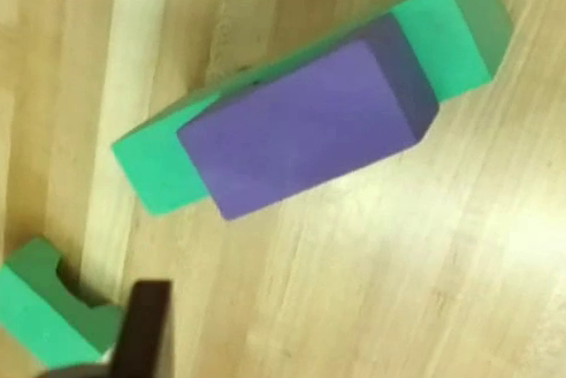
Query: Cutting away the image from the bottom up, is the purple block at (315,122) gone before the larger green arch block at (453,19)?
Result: yes
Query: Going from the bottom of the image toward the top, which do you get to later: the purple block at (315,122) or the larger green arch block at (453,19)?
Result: the larger green arch block
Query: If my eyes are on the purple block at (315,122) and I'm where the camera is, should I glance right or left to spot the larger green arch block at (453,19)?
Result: right
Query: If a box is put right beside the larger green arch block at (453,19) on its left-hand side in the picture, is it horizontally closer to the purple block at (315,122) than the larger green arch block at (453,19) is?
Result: yes
